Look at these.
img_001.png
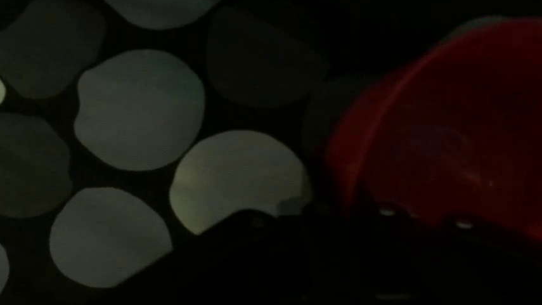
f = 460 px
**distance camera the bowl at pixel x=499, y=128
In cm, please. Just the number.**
19.6

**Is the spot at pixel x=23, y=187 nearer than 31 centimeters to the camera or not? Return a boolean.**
true

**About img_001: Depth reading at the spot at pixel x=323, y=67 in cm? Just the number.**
18.9

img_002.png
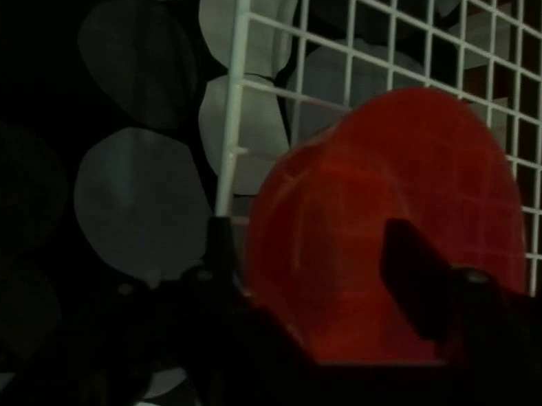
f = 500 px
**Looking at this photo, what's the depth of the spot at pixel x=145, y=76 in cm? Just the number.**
31.5

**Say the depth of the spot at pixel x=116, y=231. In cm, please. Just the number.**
30.5

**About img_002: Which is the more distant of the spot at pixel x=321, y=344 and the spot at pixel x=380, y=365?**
spot at pixel x=321, y=344

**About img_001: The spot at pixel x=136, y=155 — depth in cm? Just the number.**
19.8

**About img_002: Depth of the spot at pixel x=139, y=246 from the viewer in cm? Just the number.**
31.5

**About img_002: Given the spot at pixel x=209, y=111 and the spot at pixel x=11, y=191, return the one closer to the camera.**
spot at pixel x=11, y=191

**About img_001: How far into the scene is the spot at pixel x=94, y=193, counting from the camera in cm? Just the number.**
20.2

